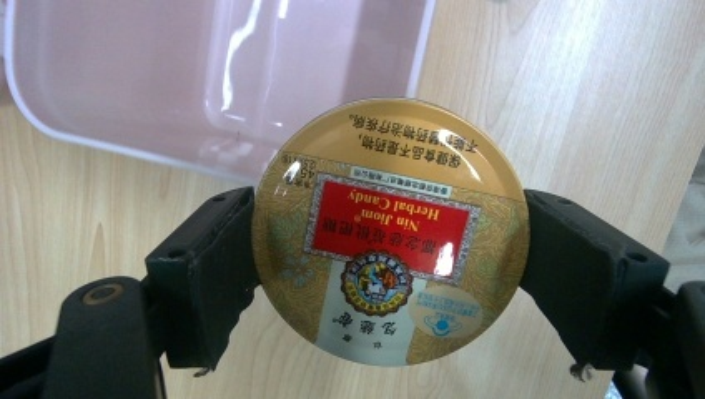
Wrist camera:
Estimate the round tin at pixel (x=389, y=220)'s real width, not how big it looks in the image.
Approx. 6.8 centimetres
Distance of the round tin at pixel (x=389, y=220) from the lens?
Approx. 8.6 centimetres
